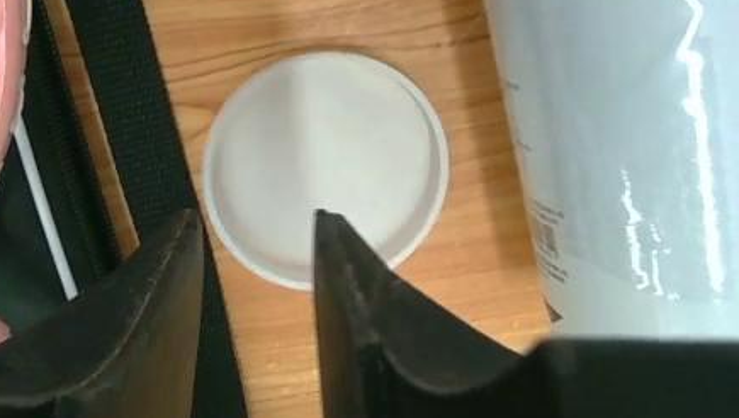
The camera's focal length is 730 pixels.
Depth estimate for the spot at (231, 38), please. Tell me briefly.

Maybe 184 mm.

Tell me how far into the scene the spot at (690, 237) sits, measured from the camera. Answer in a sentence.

It's about 169 mm away.

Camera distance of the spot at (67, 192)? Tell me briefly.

Maybe 179 mm.

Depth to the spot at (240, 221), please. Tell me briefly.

Depth: 203 mm.

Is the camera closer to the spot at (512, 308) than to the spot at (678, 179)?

Nope

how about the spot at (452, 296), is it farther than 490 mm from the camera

Nope

